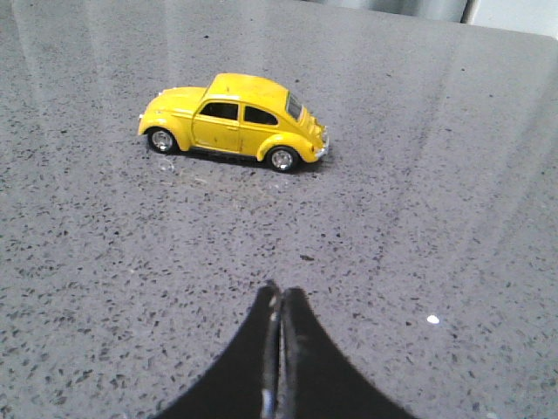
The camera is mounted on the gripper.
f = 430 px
Please estimate how far the beetle located at (234, 120) lies from the spot at pixel (358, 187). Give it in centimeters.

It's about 7.8 cm.

Please estimate how far the spot at pixel (499, 326) lies from the spot at pixel (406, 171). Give it in centimeters.

It's about 11.0 cm.

Please estimate how far the spot at pixel (99, 236) lies from the spot at pixel (121, 387). Give it in centimeters.

It's about 7.3 cm.

Please estimate how far the spot at pixel (132, 217) lies from the spot at pixel (44, 88). Give it in centimeters.

It's about 15.5 cm.

How far back from the lens is the spot at pixel (358, 187)? Give it in centimeters.

Somewhere near 24.0 cm.

What depth does the camera see the beetle located at (234, 120) at? Give it in centimeters.

Roughly 23.0 cm from the viewpoint.

